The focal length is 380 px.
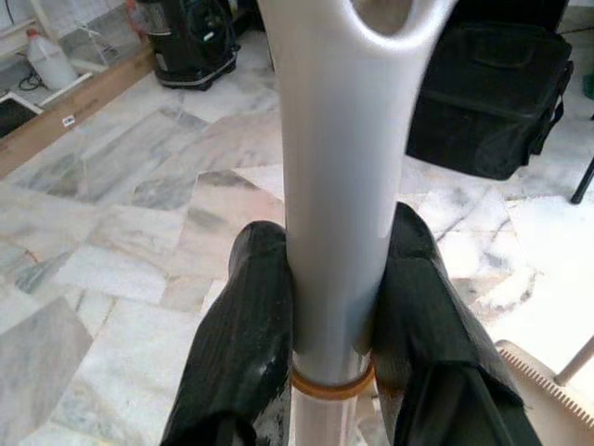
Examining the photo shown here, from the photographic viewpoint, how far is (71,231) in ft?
3.727

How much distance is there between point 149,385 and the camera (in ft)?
2.728

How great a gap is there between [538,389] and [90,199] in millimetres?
1299

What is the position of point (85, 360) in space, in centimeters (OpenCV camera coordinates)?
(-51.3, 32.8, 88.0)

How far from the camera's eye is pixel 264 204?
112.4 centimetres

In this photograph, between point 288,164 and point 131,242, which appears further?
point 131,242

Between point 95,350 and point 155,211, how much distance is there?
17.06 inches

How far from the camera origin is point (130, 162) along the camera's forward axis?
131.9cm

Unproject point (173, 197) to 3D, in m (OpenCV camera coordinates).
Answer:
(-0.409, -0.080, 1.183)

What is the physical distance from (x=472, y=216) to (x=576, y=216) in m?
0.270

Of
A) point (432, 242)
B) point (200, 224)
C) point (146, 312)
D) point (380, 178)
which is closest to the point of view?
point (380, 178)

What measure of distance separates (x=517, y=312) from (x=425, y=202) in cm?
37.1

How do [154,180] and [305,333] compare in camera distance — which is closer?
[305,333]

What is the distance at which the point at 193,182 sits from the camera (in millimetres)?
1217

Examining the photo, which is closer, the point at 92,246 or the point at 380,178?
the point at 380,178

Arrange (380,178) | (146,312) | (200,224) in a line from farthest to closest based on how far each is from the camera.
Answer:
(200,224), (146,312), (380,178)

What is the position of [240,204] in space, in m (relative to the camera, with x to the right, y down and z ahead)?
(-0.185, -0.054, 1.134)

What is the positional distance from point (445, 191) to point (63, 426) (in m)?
1.112

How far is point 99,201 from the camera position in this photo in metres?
1.209

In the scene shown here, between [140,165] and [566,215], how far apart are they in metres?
1.324

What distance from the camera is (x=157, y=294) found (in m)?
0.969

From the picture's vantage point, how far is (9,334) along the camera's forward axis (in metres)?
0.942

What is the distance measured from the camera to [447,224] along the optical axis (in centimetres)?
101.8
